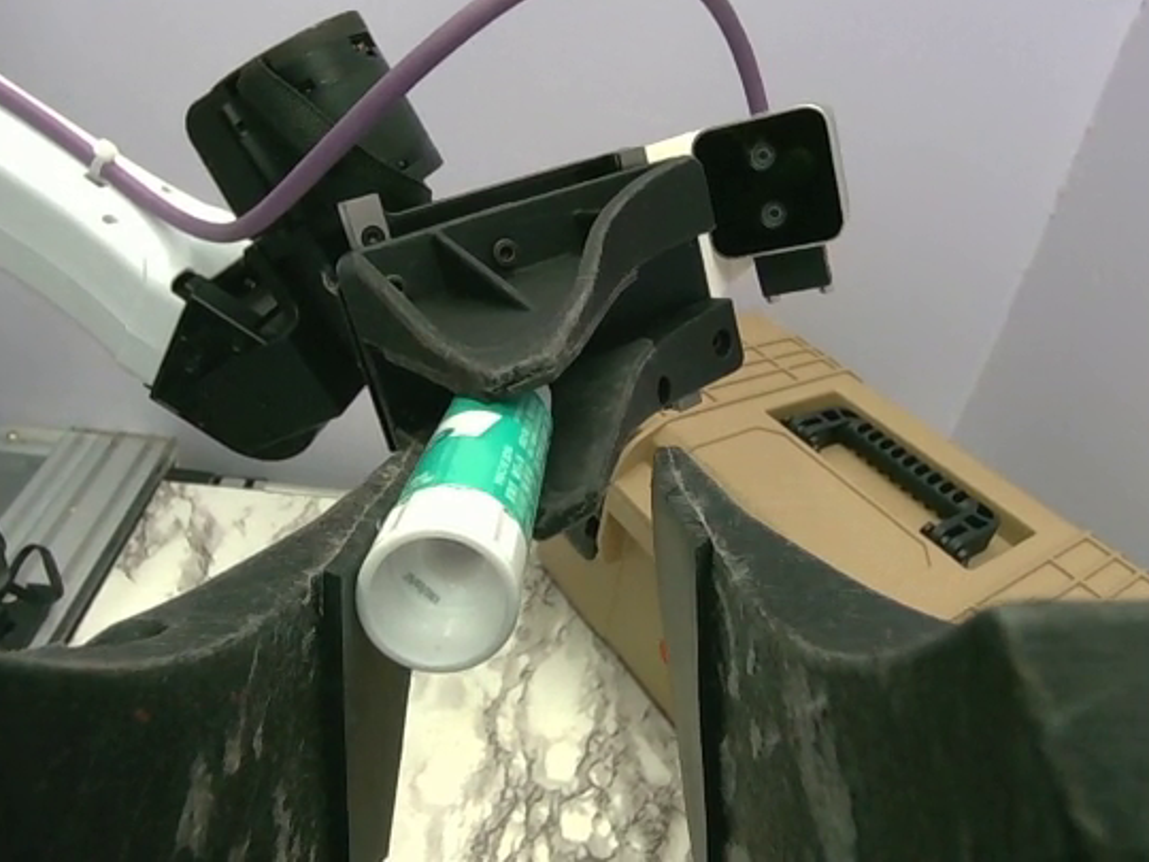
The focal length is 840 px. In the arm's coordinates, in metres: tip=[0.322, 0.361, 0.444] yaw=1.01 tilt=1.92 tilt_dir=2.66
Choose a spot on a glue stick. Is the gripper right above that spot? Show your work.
Glue stick: pixel (437, 586)
Going straight down, the gripper lands at: (542, 466)
Offset right in the picture: about -0.013 m
Offset up in the picture: about -0.047 m
Picture right, in the arm's axes = (cos(yaw), sin(yaw)) = (cos(1.01), sin(1.01)) = (0.532, 0.847)
Picture up, in the arm's axes = (-sin(yaw), cos(yaw)) = (-0.847, 0.532)
Move = offset right * picture right + offset up * picture up = -0.013 * (0.532, 0.847) + (-0.047) * (-0.847, 0.532) = (0.033, -0.036) m
Goal = tip + move = (0.322, 0.361) + (0.033, -0.036) = (0.355, 0.325) m
Distance to move = sqrt(0.033^2 + (-0.036)^2) = 0.049 m
Lined up (within 0.02 m)? 0.049 >= 0.02, so no
